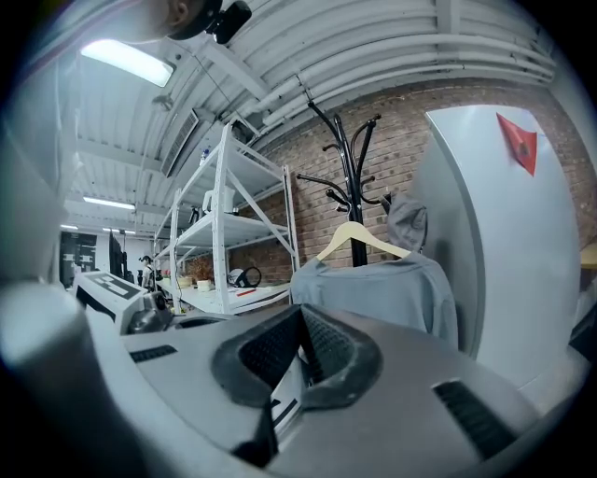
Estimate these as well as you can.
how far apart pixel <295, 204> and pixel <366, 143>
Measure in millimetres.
914mm
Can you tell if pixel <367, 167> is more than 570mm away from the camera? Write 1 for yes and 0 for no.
1
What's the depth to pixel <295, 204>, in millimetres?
1204mm
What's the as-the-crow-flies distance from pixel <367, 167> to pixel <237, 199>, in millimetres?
1253mm
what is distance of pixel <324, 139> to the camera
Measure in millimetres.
1101mm
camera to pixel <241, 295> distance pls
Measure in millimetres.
730mm
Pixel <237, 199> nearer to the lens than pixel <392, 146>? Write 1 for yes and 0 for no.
0
